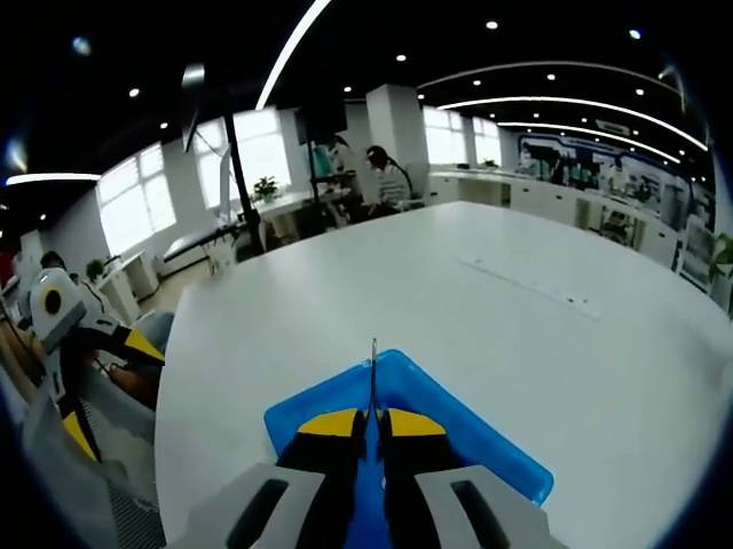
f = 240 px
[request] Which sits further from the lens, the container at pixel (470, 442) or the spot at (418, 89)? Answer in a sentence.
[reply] Looking at the spot at (418, 89) and the container at pixel (470, 442), the one further back is the spot at (418, 89).
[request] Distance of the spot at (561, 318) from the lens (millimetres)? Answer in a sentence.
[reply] The spot at (561, 318) has a depth from the camera of 264 millimetres.
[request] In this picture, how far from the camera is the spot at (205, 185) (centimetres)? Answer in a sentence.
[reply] The distance between the lens and the spot at (205, 185) is 311.0 centimetres.
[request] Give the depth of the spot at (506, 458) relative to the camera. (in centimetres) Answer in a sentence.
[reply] The distance from the camera to the spot at (506, 458) is 10.5 centimetres.
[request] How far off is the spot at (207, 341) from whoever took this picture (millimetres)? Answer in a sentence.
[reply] In camera coordinates, the spot at (207, 341) has a depth of 324 millimetres.
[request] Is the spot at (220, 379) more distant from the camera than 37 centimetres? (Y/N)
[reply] N
